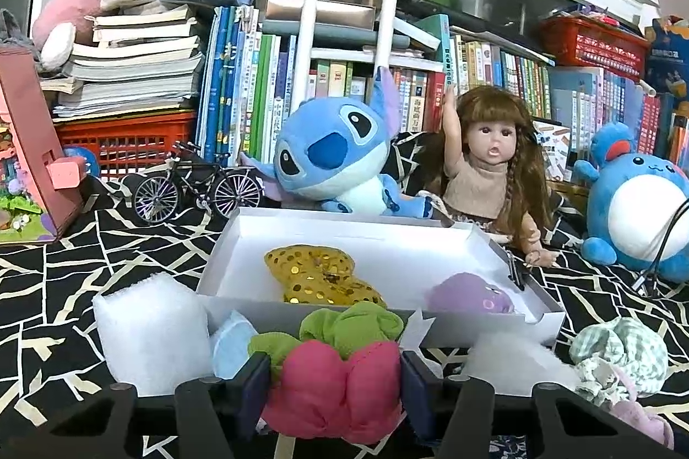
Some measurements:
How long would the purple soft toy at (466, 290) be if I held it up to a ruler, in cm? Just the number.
6.7
